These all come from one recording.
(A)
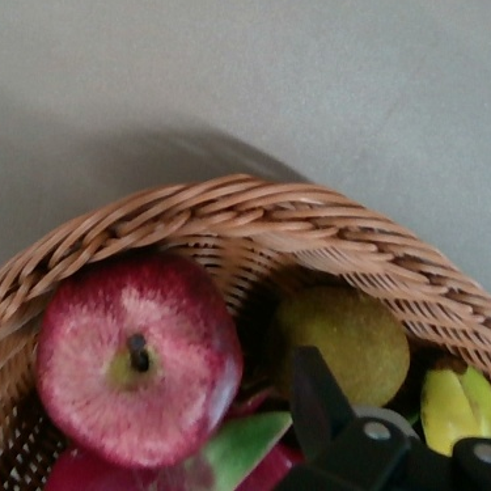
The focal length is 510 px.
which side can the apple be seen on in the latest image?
Left.

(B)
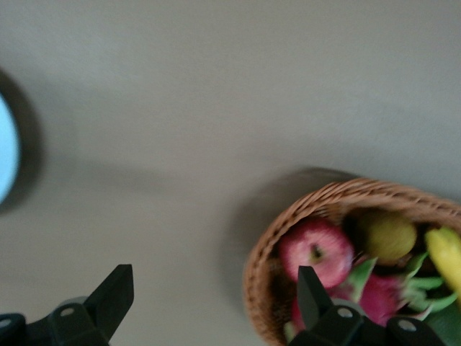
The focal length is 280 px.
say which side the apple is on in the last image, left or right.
Right.

